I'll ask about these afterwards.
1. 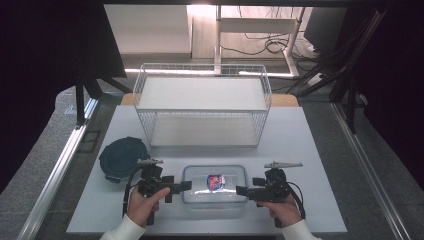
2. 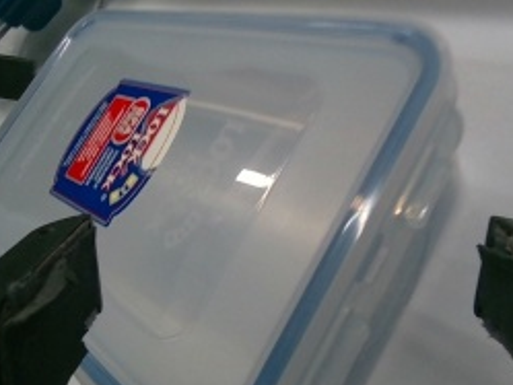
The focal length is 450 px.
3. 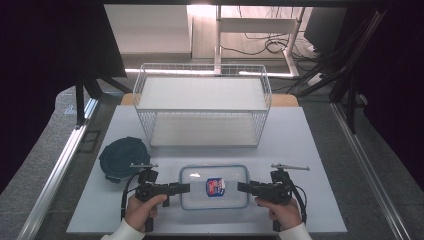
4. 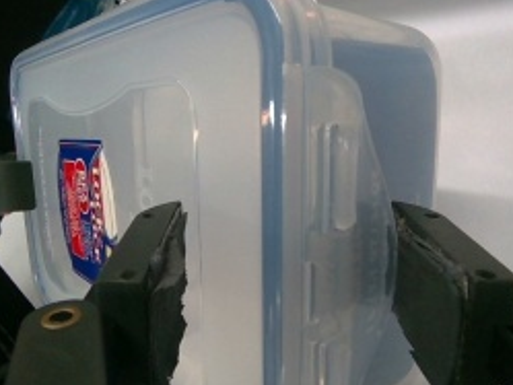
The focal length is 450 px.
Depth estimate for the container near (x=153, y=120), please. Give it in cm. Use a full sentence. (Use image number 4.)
The container near (x=153, y=120) is at a depth of 12.8 centimetres.

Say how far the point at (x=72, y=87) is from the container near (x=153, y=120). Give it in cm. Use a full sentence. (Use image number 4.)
Measured in 3D, the distance from the point at (x=72, y=87) to the container near (x=153, y=120) is 8.1 centimetres.

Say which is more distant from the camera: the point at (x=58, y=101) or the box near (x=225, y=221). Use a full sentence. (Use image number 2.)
From the camera's viewpoint, the farther of the point at (x=58, y=101) and the box near (x=225, y=221) is the point at (x=58, y=101).

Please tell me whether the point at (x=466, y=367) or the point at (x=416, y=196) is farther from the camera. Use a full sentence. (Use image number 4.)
Ranking the point at (x=466, y=367) and the point at (x=416, y=196) by depth, the farther comes out as the point at (x=416, y=196).

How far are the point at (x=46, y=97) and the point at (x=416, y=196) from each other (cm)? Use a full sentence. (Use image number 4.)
The straight-line distance between the point at (x=46, y=97) and the point at (x=416, y=196) is 17.7 centimetres.

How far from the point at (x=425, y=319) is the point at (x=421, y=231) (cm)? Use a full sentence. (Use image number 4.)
The estimated distance from the point at (x=425, y=319) to the point at (x=421, y=231) is 1.7 centimetres.

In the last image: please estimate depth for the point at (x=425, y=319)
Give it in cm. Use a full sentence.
The depth at the point at (x=425, y=319) is 8.3 centimetres.

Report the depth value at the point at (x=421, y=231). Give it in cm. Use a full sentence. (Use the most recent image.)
From the lens, the point at (x=421, y=231) is about 8.8 centimetres away.

